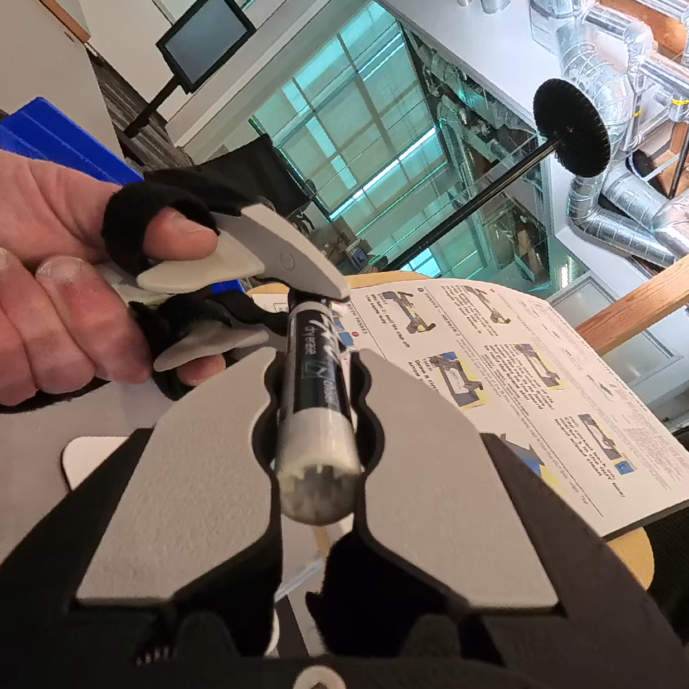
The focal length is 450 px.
Query: Find the distance between point (609, 90) and the camera.
1) 440.3 cm
2) 287.4 cm
Result: 2)
Query: Can you estimate how far point (653, 300) is from point (446, 3)?
1) 662.1 cm
2) 207.8 cm
3) 449.9 cm
4) 305.7 cm
Result: 4)
Query: How far back from point (131, 238) is point (429, 314) along the optical axis?
1) 27.8 cm
2) 17.9 cm
3) 67.5 cm
4) 43.3 cm
Result: 1)
Query: I'm trying to figure out if point (446, 3) or point (75, 505) is closer to the camera. Which?
1) point (446, 3)
2) point (75, 505)
Result: 2)
